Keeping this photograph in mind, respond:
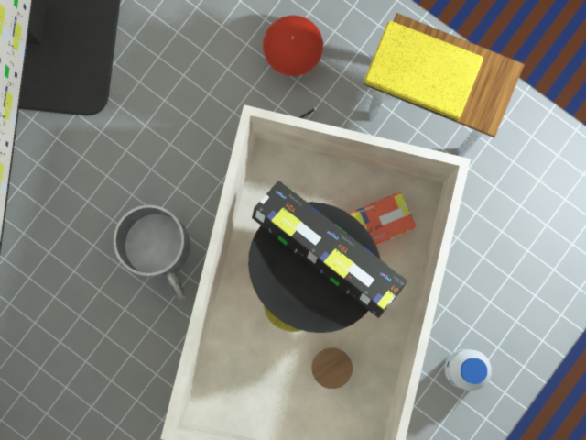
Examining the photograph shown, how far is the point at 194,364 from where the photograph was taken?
4.838 ft

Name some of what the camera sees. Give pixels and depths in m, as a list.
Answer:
- bottle (468, 369): 1.454 m
- cylinder (331, 368): 1.531 m

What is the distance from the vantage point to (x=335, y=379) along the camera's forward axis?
152.9 cm

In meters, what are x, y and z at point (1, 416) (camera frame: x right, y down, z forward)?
(-0.359, 0.241, 1.551)

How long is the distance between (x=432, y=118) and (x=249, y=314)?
13.20 inches

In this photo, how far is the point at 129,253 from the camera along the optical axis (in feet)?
5.132

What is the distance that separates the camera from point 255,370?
1.551 meters

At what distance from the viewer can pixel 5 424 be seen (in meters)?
1.550

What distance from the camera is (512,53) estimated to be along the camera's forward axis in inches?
97.32

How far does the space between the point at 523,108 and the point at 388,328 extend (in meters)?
0.323

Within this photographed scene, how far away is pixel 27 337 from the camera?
1.559m

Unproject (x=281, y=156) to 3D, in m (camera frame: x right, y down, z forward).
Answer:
(-0.014, -0.079, 1.575)

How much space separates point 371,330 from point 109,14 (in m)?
0.514

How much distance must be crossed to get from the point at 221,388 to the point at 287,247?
0.212m

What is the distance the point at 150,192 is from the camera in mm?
1575

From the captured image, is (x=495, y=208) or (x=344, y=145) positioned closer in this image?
(x=344, y=145)

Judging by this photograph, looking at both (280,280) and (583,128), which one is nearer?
(280,280)
